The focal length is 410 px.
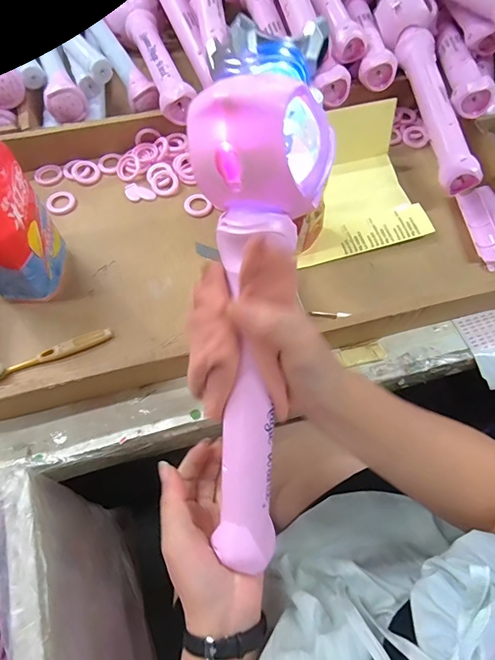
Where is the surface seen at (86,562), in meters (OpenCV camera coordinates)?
(-0.177, 0.256, 0.447)

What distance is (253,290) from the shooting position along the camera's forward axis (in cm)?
25.6

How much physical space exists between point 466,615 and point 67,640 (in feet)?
1.065

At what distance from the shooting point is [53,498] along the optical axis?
1.326 feet

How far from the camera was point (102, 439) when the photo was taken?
40.8 cm

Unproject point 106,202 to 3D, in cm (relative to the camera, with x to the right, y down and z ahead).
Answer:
(-18.9, -17.1, 54.6)

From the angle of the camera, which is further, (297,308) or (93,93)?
(93,93)

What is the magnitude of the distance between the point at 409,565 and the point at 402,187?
0.458 m

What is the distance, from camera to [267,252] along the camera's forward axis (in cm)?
24.6

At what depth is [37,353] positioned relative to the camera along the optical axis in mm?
445

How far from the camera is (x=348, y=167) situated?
1.886 ft

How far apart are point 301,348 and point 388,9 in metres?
0.590

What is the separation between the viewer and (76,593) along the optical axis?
39.3 centimetres

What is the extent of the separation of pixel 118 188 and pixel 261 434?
0.429m

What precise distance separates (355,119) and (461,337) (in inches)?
12.64

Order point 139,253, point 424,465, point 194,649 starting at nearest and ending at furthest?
point 194,649 → point 424,465 → point 139,253

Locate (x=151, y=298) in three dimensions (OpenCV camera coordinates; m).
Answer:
(-0.115, -0.037, 0.484)

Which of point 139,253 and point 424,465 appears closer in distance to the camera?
point 424,465

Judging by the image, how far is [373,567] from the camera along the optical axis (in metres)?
0.352

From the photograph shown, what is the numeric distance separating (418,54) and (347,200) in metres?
0.238

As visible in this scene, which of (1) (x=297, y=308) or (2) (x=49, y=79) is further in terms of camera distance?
(2) (x=49, y=79)

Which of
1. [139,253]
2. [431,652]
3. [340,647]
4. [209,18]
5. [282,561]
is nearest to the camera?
[431,652]

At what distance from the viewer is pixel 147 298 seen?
484 mm
